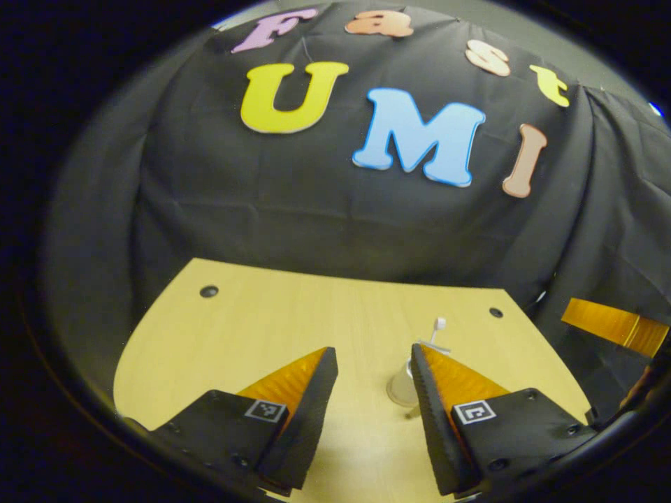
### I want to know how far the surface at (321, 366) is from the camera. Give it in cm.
around 11.2 centimetres

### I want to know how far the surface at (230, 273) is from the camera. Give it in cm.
around 61.0 centimetres

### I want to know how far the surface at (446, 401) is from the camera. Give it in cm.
around 6.7 centimetres

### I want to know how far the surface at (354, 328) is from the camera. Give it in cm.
around 48.8 centimetres

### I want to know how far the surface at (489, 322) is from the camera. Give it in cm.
around 51.4 centimetres

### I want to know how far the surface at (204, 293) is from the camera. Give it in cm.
around 51.8 centimetres

